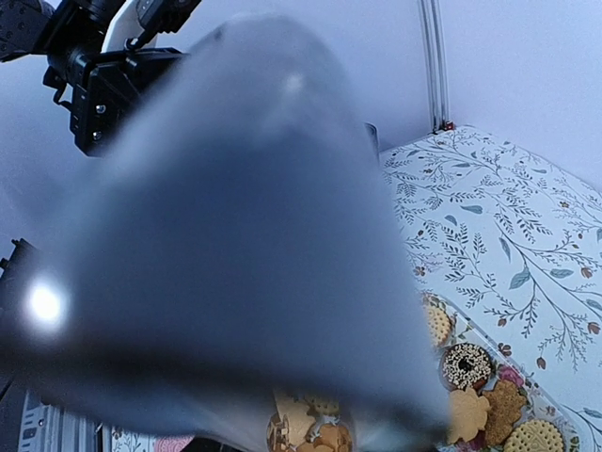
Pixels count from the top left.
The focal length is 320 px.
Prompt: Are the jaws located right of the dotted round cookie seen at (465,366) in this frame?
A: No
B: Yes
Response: A

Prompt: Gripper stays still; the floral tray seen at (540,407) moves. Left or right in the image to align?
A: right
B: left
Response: B

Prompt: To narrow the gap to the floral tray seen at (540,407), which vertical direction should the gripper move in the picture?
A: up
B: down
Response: B

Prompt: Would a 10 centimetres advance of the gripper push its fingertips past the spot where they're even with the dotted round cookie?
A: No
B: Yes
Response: B

